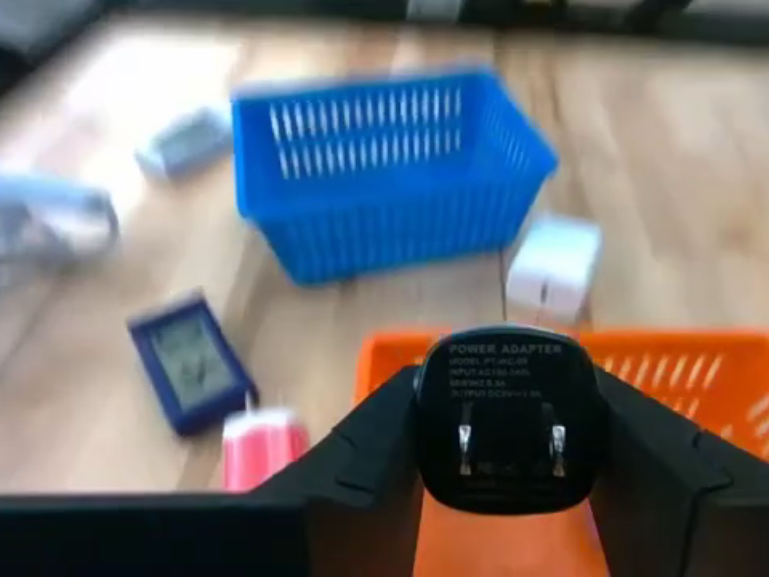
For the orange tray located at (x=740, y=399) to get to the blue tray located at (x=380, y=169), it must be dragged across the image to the left.
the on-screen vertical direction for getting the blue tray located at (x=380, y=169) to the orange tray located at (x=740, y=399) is down
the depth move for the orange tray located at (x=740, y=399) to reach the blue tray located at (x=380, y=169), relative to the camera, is farther
